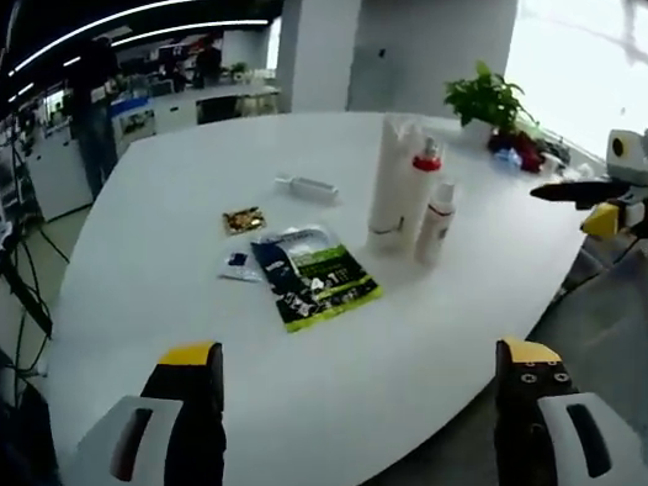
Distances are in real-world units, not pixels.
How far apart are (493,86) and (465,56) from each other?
172.6cm

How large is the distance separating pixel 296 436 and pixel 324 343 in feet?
0.32

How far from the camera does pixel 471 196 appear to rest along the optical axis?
0.52 metres

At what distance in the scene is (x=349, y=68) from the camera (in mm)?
2497

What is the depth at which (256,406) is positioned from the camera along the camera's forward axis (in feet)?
0.61

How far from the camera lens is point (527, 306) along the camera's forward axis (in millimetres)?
270

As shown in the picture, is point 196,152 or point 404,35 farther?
point 404,35

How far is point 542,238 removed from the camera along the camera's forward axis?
0.40 m

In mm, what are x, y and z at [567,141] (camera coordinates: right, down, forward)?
(1954, -823, 1296)

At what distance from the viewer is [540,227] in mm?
440

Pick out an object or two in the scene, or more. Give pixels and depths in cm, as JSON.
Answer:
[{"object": "green sachet", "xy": [317, 286], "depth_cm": 29.5}]

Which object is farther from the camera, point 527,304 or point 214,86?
point 214,86

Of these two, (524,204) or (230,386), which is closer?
(230,386)

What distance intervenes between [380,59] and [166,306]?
11.410 feet

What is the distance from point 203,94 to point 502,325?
9.169 feet

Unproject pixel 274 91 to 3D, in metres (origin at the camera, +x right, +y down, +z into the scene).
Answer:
(-0.502, -1.402, 2.131)

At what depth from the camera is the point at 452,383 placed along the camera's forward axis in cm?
20.2

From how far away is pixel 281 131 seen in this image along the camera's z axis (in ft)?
2.72
